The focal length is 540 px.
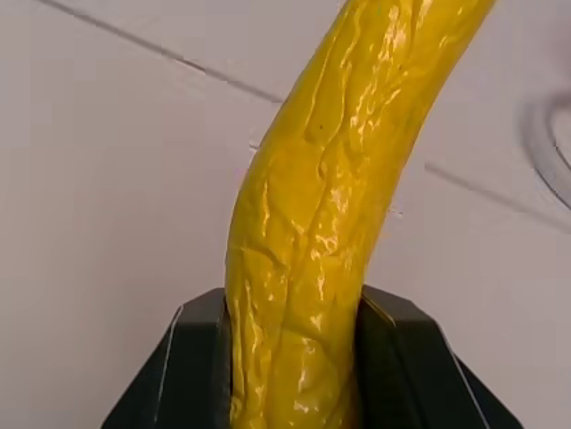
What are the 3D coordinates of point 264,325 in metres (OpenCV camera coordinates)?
(-0.003, 0.015, 0.072)

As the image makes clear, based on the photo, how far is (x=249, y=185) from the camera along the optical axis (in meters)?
0.08

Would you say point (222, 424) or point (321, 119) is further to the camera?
point (321, 119)

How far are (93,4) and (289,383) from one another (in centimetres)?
20.0

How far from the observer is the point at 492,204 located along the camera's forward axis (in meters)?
0.23

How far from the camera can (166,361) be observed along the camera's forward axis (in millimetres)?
64

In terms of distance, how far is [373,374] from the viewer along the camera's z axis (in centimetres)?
7.2

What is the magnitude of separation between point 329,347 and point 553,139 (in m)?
0.23

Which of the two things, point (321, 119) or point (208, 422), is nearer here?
point (208, 422)

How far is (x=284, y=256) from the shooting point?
7.6 cm

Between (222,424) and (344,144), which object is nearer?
(222,424)

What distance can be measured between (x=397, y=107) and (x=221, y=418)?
5.3 cm

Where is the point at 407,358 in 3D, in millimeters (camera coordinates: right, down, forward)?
(15, 18, 66)

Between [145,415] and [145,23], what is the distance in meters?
0.20

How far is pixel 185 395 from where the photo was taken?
6.0 centimetres

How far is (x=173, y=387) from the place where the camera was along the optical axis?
60 millimetres

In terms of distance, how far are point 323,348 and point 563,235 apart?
192mm

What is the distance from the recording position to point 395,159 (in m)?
0.09

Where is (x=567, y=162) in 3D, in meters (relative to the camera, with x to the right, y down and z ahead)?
(0.128, -0.023, 0.259)

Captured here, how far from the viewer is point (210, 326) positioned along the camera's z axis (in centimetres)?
7.0

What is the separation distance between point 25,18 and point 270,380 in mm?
189
